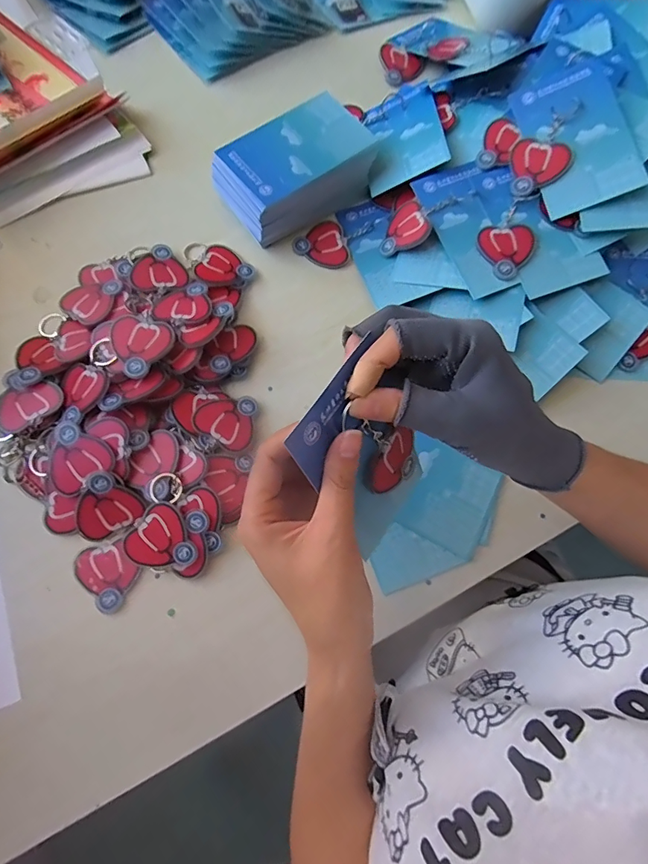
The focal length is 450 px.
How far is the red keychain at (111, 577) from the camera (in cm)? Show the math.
Opposite edges: (82, 550), (121, 608)
True size ≈ 5.3 cm
Apparent size = √((121 - 82)² + (608 - 550)²) = 70 px
Distance from the camera = focal length · true size / apparent size = 450 · 5.3 / 70 = 34.1 cm
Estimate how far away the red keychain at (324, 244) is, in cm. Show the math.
Opposite edges: (294, 252), (340, 227)
True size ≈ 5.1 cm
Apparent size = √((340 - 294)² + (252 - 227)²) = 52 px
Distance from the camera = focal length · true size / apparent size = 450 · 5.1 / 52 = 44.1 cm
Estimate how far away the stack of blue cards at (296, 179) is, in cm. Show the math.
Opposite edges: (228, 207), (369, 131)
True size ≈ 15.5 cm
Apparent size = √((369 - 228)² + (207 - 131)²) = 160 px
Distance from the camera = focal length · true size / apparent size = 450 · 15.5 / 160 = 43.6 cm
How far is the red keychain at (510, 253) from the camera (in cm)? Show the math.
Opposite edges: (476, 245), (536, 245)
True size ≈ 5.3 cm
Apparent size = 536 - 476 = 60 px
Distance from the camera = focal length · true size / apparent size = 450 · 5.3 / 60 = 39.8 cm
